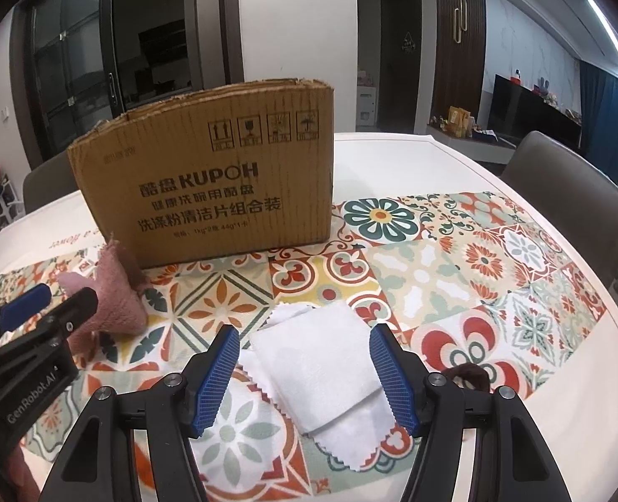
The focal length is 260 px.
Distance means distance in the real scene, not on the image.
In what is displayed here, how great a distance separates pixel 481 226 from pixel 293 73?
3.989 feet

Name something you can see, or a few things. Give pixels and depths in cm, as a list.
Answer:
- pink towel (112, 294): 15.9 cm
- folded white cloth (321, 365): 15.5 cm
- box (216, 181): 19.2 cm
- round table (446, 169): 42.7 cm

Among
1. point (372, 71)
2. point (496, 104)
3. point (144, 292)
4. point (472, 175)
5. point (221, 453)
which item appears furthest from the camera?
point (372, 71)

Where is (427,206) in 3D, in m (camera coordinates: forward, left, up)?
(0.322, -0.161, 0.062)

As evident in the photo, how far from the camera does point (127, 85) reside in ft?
7.55

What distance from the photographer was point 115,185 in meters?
0.17

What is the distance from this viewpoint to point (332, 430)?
13.0 centimetres

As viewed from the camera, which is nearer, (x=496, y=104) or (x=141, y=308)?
(x=141, y=308)

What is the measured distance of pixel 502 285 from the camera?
8.28 inches

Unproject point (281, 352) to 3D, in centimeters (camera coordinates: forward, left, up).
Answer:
(15.8, 1.8, -6.6)

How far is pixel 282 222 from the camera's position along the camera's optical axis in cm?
23.3

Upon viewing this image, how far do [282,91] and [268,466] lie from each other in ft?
0.80

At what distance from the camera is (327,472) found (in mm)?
109

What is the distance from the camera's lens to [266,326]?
181 millimetres

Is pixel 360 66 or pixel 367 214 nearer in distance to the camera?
pixel 367 214

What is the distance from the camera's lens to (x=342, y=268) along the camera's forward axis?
235mm

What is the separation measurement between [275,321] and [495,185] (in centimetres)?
46.7

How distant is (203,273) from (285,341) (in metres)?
0.12
